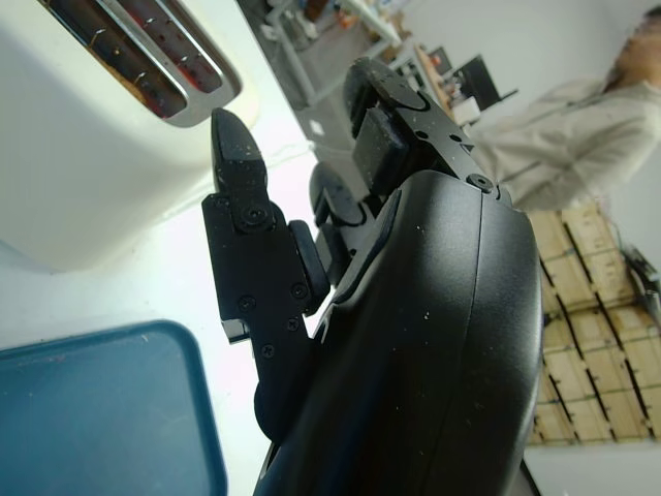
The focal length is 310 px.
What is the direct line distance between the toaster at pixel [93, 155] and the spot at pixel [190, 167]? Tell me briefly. approx 0.04m
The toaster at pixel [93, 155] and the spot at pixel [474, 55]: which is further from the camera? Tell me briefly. The spot at pixel [474, 55], by depth.
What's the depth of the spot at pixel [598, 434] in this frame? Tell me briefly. Roughly 2.34m from the viewpoint.
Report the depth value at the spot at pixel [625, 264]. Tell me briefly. Roughly 2.23m.
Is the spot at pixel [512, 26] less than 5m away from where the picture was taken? Yep.
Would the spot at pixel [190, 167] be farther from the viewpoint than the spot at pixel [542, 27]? Nope.
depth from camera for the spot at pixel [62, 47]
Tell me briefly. About 0.11m from the camera.
